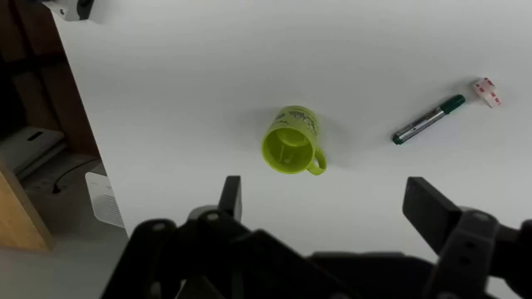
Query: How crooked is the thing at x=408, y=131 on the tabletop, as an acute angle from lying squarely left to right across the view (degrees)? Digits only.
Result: 45
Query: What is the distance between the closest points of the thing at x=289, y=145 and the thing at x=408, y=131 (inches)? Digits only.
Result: 4.6
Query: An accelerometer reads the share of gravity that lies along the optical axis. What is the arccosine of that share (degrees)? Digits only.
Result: 32
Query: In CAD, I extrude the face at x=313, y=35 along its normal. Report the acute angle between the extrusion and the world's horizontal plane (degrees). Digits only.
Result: 90
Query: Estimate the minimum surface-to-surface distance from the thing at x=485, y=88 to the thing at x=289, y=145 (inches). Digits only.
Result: 9.0
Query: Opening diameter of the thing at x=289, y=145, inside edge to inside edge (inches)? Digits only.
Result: 3.3
